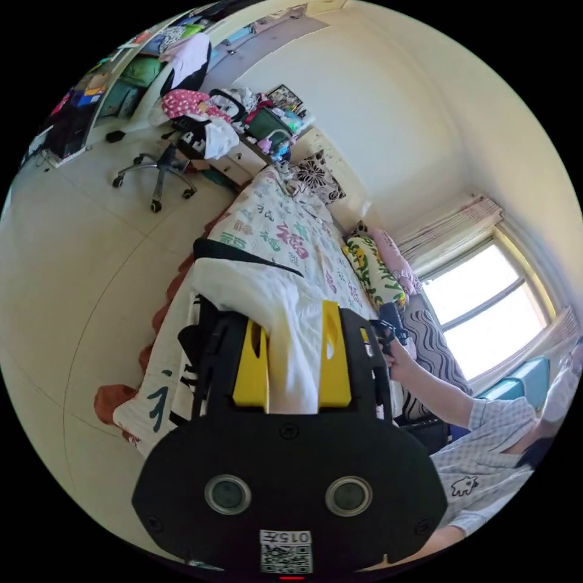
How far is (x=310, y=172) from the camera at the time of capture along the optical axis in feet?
5.209

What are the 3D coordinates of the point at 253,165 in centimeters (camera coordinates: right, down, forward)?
(-42.2, -130.7, 136.6)

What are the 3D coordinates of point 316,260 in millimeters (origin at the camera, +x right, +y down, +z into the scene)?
(116, -212, 976)

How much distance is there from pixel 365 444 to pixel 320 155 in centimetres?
227.3

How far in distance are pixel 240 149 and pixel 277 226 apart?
3.953 ft

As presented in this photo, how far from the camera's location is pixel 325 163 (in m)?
1.614

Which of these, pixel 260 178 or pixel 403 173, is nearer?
pixel 260 178

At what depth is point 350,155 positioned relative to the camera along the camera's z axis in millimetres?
1611

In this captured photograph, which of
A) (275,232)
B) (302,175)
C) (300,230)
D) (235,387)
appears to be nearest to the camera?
(235,387)

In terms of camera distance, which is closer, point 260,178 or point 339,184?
point 260,178

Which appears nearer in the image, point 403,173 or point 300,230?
point 300,230

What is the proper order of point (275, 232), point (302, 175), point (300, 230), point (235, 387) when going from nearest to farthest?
point (235, 387) < point (275, 232) < point (300, 230) < point (302, 175)

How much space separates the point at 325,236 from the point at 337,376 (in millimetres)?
1557

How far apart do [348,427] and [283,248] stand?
75.3cm

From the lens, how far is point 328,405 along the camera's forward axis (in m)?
0.061

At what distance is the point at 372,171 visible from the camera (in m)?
1.736

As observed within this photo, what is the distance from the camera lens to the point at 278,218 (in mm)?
897

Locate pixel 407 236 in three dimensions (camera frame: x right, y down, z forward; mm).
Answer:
(1758, -962, 2267)

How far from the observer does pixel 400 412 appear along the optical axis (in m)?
1.095

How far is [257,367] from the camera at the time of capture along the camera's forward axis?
74mm

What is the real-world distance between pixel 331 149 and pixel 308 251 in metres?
1.672

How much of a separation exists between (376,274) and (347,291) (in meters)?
0.734

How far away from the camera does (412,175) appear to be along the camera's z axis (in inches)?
66.79
